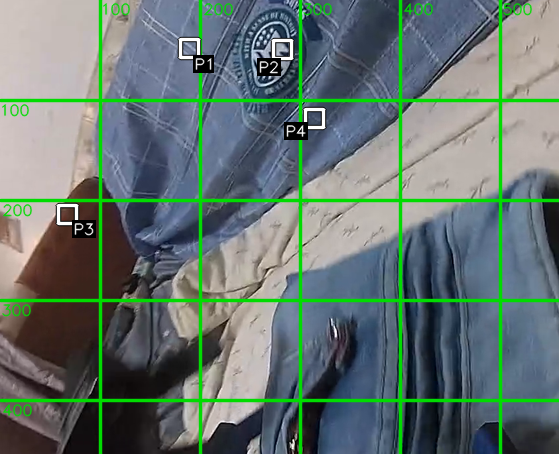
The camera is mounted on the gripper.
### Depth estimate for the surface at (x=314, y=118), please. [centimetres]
Around 49.1 cm

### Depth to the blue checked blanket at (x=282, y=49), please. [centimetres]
Around 47.7 cm

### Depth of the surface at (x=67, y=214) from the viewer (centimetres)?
Around 117.3 cm

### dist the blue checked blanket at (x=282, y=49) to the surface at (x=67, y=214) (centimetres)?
Around 97.4 cm

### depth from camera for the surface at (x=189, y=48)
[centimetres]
Around 56.7 cm

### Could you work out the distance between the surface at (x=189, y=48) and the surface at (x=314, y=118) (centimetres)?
Around 24.0 cm

